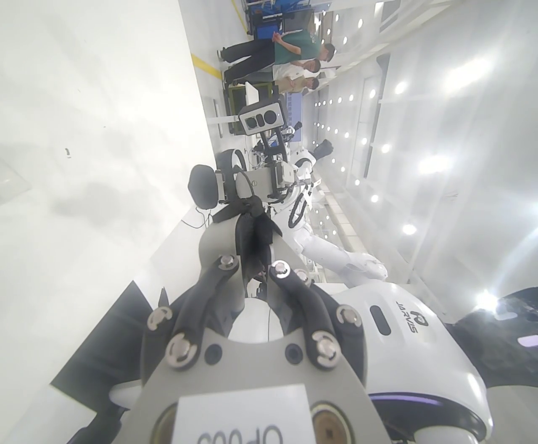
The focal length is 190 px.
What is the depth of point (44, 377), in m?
0.207
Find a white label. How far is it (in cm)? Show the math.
Location: (273, 415)
Edges: (177, 414), (309, 414)
Apparent span = 309 - 177 = 132 px
True span: about 3.2 cm
Distance = focal length * true span / apparent span = 190 * 3.2 / 132 = 4.6 cm
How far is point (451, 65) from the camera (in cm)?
357.0
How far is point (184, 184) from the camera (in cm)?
51.5
